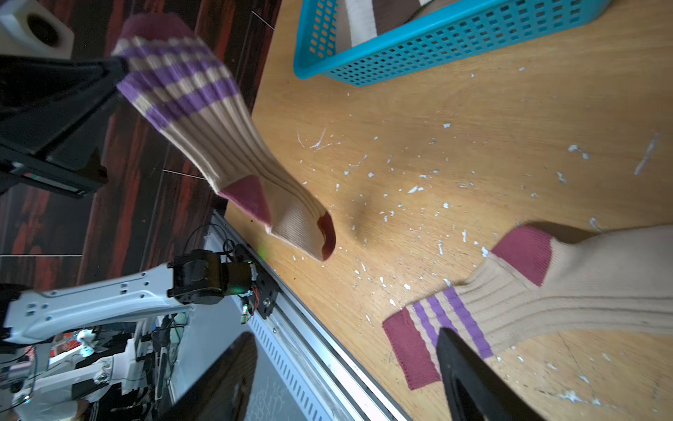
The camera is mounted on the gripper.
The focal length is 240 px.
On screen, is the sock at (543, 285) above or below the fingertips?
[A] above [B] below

[A] above

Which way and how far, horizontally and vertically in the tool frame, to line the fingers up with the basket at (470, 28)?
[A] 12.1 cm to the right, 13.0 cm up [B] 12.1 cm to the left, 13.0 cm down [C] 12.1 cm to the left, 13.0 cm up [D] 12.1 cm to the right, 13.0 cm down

[A] 12.1 cm to the right, 13.0 cm up

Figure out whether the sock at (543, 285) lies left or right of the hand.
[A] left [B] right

[B] right

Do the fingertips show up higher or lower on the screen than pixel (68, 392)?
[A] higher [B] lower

[A] higher

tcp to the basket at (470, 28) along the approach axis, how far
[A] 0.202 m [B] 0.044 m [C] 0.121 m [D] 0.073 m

[A] 0.202 m

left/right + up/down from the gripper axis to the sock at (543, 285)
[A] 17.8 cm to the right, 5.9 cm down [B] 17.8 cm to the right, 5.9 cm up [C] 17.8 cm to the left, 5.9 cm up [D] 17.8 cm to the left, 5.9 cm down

[A] 17.8 cm to the right, 5.9 cm down

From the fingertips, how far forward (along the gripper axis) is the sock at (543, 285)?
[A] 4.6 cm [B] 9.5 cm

[B] 9.5 cm

